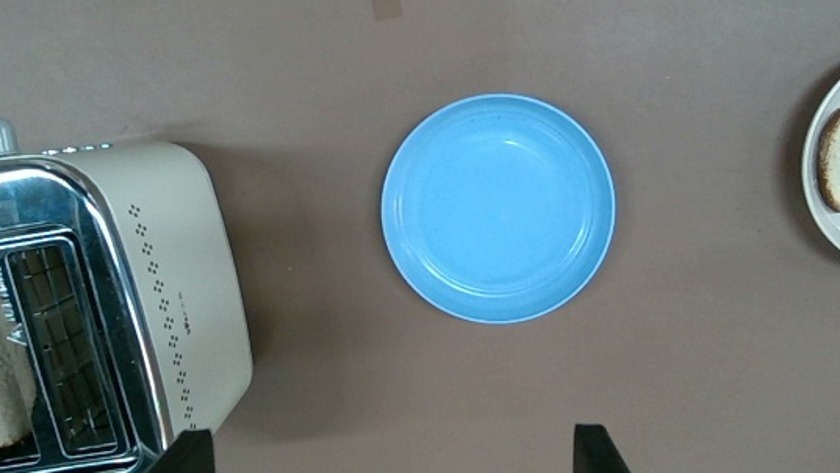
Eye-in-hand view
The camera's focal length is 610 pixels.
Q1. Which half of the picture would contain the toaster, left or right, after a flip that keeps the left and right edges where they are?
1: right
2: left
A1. 2: left

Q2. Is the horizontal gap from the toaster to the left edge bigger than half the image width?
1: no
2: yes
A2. 1: no

